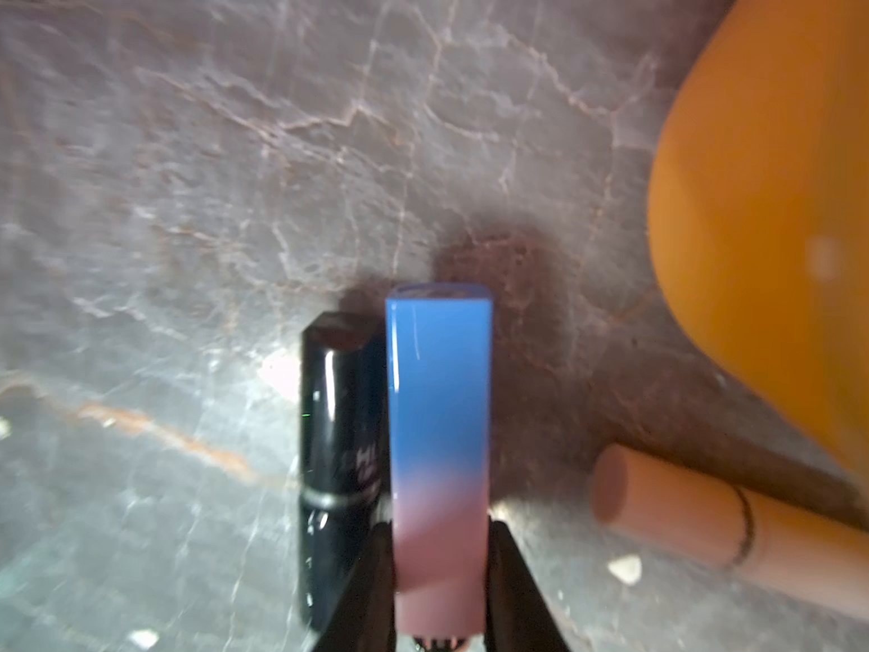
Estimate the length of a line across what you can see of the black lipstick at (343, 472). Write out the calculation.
Actual size ≈ 1.9 cm
Edges: (298, 472), (380, 472)
Size in the image = 380 - 298 = 82 px
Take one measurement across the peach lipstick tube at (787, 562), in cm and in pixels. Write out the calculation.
Actual size ≈ 1.8 cm
Edges: (777, 591), (806, 511)
Size in the image = √((806 - 777)² + (591 - 511)²) = 85 px
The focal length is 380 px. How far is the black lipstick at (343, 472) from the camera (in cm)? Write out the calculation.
Distance from the camera = focal length × actual size / size in the image = 380 × 1.9 / 82 = 8.8 cm
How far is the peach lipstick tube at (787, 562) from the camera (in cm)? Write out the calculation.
Distance from the camera = focal length × actual size / size in the image = 380 × 1.8 / 85 = 8.0 cm
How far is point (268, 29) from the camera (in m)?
0.09
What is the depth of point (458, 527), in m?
0.08
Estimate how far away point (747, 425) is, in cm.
9.5
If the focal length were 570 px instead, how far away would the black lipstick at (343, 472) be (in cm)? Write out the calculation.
Distance from the camera = focal length × actual size / size in the image = 570 × 1.9 / 82 = 13.2 cm
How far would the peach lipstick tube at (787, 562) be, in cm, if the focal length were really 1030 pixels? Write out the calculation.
Distance from the camera = focal length × actual size / size in the image = 1030 × 1.8 / 85 = 21.8 cm
